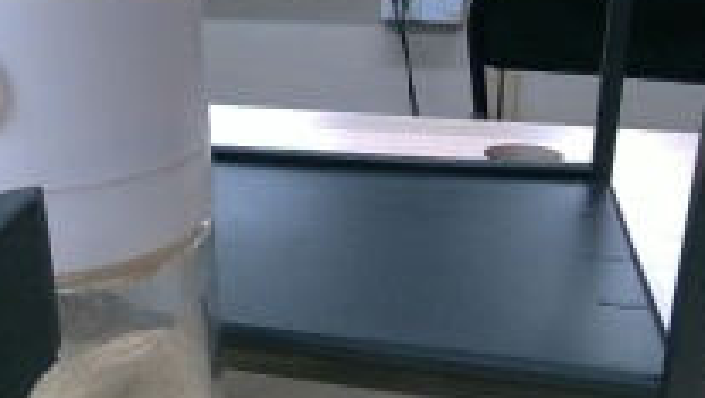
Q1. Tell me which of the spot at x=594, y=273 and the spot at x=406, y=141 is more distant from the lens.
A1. The more distant is the spot at x=406, y=141.

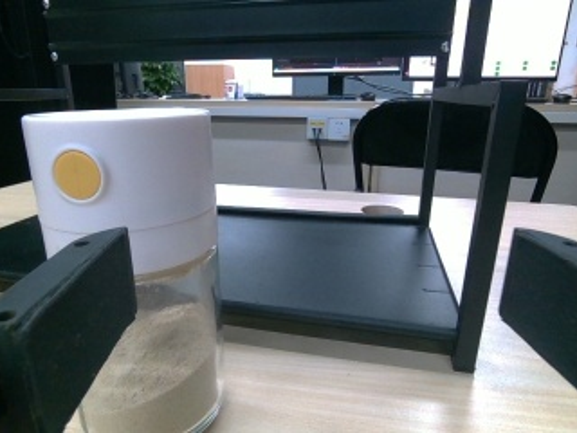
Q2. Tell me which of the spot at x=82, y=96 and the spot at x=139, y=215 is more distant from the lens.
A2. The more distant is the spot at x=82, y=96.

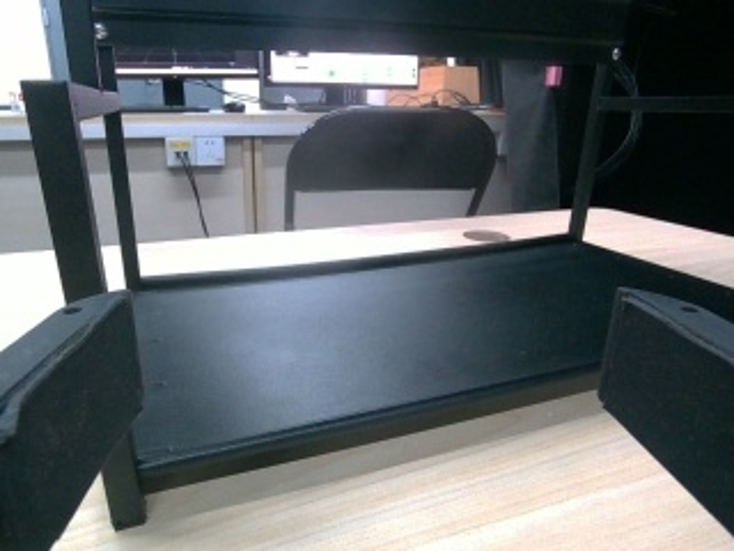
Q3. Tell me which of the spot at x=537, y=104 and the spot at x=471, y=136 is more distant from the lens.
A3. The more distant is the spot at x=537, y=104.

